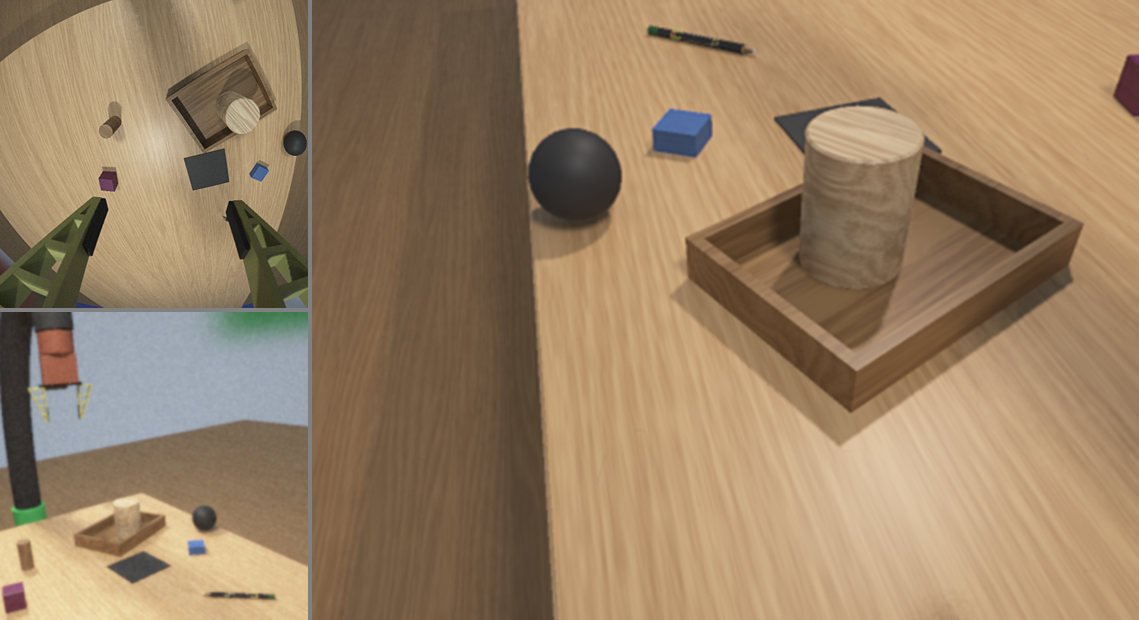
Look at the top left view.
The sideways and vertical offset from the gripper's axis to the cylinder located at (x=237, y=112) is 4.1 in right and 0.0 in up.
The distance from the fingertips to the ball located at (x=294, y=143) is 13.6 in.
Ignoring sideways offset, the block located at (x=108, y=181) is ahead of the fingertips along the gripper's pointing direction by 9.8 in.
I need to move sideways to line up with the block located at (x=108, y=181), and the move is 5.3 in left.
